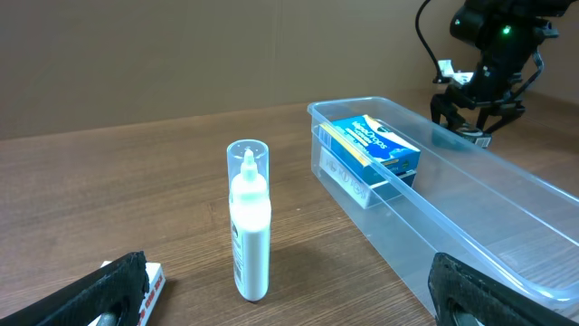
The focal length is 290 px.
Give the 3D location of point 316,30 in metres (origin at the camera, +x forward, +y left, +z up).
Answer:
(0.597, -0.054, 0.272)

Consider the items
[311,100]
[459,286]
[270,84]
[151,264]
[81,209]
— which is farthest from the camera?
[311,100]

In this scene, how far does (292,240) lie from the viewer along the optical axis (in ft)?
1.051

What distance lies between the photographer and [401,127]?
406 mm

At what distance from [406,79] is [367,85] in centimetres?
12.2

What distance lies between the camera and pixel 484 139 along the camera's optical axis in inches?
19.09

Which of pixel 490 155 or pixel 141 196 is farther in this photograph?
pixel 141 196

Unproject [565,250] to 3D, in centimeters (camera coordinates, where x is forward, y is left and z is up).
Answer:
(26.4, -25.1, -7.8)

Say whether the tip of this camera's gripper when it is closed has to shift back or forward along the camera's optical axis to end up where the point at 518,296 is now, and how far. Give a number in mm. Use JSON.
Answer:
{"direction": "back", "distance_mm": 30}

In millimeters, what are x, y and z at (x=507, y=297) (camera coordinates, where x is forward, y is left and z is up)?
(64, -48, -30)

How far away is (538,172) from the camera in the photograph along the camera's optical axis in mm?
459

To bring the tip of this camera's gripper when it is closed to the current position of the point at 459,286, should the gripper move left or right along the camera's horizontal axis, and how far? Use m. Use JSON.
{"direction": "right", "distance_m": 0.047}

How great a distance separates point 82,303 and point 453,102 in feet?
1.755

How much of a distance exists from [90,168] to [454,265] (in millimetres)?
474

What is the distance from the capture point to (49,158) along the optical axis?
1.435 ft

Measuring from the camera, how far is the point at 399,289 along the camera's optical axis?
273 millimetres

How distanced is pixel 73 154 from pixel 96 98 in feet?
0.363

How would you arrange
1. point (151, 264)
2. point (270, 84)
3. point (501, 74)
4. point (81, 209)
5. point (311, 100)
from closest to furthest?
point (151, 264) < point (81, 209) < point (501, 74) < point (270, 84) < point (311, 100)

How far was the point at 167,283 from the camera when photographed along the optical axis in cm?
26.8

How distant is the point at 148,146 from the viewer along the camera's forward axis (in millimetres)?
478

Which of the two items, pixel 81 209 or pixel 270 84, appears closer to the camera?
pixel 81 209

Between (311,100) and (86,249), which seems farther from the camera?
(311,100)

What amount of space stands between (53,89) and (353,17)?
0.566 m

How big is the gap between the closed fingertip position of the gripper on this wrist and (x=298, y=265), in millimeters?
207

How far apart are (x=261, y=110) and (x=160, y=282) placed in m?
0.431

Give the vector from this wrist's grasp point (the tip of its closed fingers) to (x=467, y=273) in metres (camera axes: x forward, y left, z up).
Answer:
(-0.019, -0.048, 0.005)

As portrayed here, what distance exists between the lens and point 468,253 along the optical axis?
0.207 m
